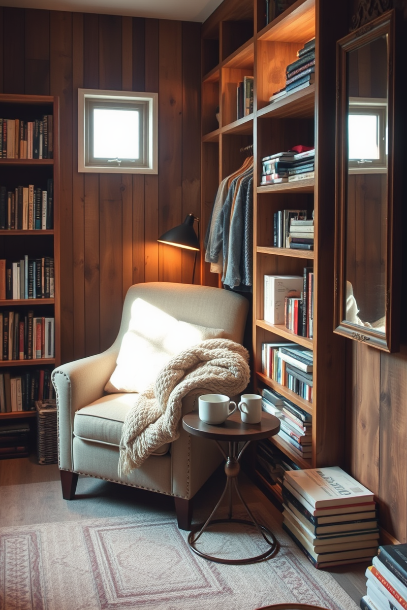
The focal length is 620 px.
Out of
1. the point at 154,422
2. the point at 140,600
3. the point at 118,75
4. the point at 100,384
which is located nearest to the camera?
the point at 140,600

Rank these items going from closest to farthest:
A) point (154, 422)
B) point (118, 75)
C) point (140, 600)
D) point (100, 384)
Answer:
point (140, 600), point (154, 422), point (100, 384), point (118, 75)

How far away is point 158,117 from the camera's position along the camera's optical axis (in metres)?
3.75

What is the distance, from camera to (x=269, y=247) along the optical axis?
9.43ft

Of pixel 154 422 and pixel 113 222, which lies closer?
pixel 154 422

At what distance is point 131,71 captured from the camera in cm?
368

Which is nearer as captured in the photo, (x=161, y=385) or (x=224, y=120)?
(x=161, y=385)

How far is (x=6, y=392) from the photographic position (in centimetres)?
343

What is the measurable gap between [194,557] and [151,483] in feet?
1.24

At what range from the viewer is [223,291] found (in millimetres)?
3193

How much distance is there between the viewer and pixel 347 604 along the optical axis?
2050 millimetres

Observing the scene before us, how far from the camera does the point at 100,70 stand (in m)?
3.62

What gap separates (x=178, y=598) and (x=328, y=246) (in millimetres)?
1353

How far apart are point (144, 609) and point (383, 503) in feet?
2.97

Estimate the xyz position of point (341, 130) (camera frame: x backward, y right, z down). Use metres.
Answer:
(-2.24, 0.50, -0.64)

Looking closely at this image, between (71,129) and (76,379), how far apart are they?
1586 mm

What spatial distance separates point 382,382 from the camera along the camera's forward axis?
223cm

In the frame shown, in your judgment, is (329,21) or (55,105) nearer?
(329,21)

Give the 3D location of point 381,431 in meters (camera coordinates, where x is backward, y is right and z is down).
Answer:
(-2.24, 0.63, 0.45)

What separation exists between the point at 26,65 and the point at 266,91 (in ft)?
4.91

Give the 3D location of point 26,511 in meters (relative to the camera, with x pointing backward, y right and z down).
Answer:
(-2.72, -0.77, 0.89)

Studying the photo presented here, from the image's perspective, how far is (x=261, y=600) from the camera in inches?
81.4

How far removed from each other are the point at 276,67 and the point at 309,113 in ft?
0.95
